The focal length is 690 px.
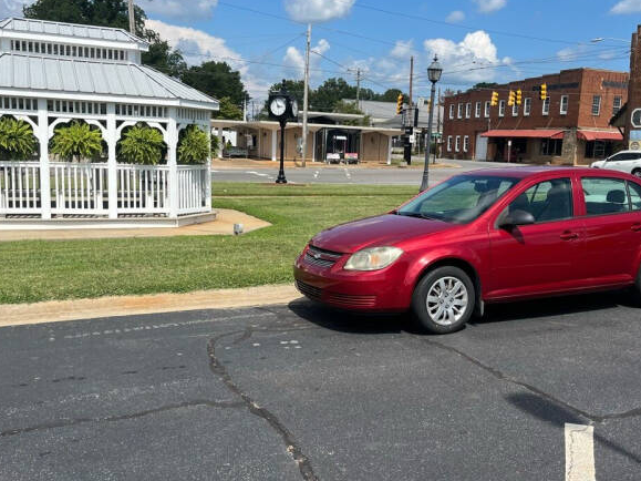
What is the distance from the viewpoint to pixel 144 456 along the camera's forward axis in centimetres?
394

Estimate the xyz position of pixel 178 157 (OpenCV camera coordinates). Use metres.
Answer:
(-3.02, -1.76, 14.93)

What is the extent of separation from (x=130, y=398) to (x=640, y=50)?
140 ft

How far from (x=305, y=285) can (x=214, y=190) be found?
18303 millimetres

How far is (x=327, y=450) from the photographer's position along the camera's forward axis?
4.02 m

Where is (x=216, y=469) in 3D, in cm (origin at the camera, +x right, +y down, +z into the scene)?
(-57, 125, 379)

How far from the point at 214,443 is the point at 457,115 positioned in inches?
3065

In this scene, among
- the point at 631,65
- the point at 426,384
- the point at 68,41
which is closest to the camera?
the point at 426,384

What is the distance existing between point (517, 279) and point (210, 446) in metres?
3.77

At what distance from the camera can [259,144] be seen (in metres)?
64.8

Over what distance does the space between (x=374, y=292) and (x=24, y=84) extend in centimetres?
996

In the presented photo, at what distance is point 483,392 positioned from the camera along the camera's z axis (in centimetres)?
496

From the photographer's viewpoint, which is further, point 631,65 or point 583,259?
point 631,65

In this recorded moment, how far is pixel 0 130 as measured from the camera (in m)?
13.0

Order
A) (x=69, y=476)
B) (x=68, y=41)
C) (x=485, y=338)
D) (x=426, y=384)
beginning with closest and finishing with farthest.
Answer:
(x=69, y=476) < (x=426, y=384) < (x=485, y=338) < (x=68, y=41)

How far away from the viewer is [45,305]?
24.5ft

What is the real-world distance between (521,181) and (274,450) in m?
4.21

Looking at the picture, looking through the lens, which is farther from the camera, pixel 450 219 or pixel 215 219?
pixel 215 219

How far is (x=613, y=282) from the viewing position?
7264mm

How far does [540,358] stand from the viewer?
5.77m

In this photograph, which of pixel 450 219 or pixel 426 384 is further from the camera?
pixel 450 219

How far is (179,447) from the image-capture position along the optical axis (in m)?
4.05

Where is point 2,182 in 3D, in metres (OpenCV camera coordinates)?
(-6.29, -1.15, 13.93)
